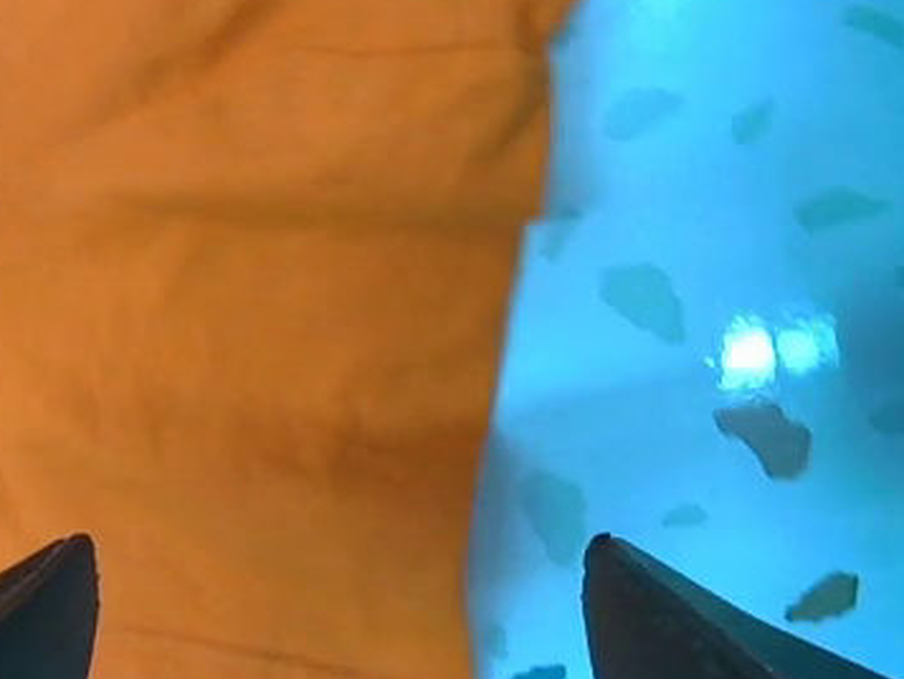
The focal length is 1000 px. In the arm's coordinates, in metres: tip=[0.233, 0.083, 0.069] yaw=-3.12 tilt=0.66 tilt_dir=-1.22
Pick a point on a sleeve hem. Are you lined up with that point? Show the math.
Sleeve hem: pixel (378, 670)
Where the gripper would land if lowered straight down: (411, 460)
Offset right in the picture: about -0.007 m
Offset up in the picture: about -0.049 m
Picture right, in the arm's axes = (cos(yaw), sin(yaw)) = (cos(-3.12), sin(-3.12)) = (-1.000, -0.022)
Picture up, in the arm's axes = (-sin(yaw), cos(yaw)) = (0.022, -1.000)
Move = offset right * picture right + offset up * picture up = -0.007 * (-1.000, -0.022) + (-0.049) * (0.022, -1.000) = (0.006, 0.049) m
New position = tip + move = (0.233, 0.083) + (0.006, 0.049) = (0.239, 0.132) m
Distance to move = sqrt(0.006^2 + 0.049^2) = 0.049 m
Lined up (within 0.02 m)? 0.049 >= 0.02, so no
